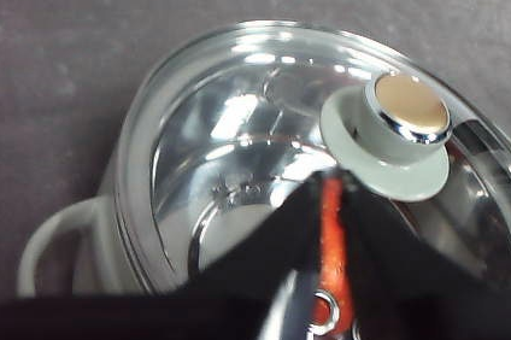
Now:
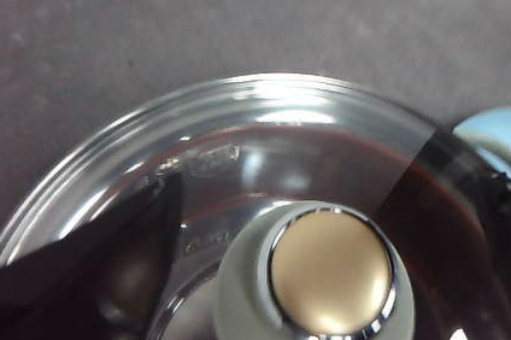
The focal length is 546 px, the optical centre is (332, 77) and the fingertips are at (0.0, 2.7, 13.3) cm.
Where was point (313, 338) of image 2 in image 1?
[401, 132]
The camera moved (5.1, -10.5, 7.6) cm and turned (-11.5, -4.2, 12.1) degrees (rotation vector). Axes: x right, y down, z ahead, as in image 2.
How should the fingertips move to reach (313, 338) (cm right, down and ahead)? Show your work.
Same point in image 1: (401, 132)
Lens distortion: small
Without the rotation = (401, 132) rotated by (11.5, 4.2, -12.1) degrees = (441, 3)
Parallax in y = 3 - 338 = -335 px
Pixels from centre = 3 - 77 = -74 px
Depth = (focal length × move down - pixels from centre × move ahead) / parallax = (546 × (-10.5) - (-74) × 7.6) / (-335) = (-5733 - (-562.4)) / (-335) = -5170.6 / (-335) = 15.4 cm
Right of the camera = (x - centre x) × depth / focal length = (313 - 332) × 15.4 / 546 = -0.5 cm
Down from the camera = (y - centre y) × depth / focal length = (338 - 77) × 15.4 / 546 = 7.4 cm
Offset = (right, down, depth) - fingertips = (-0.5, 7.4, 15.4) - (0.0, 2.7, 13.3) = (-0.5, 4.7, 2.1) cm
Between the fingers? no
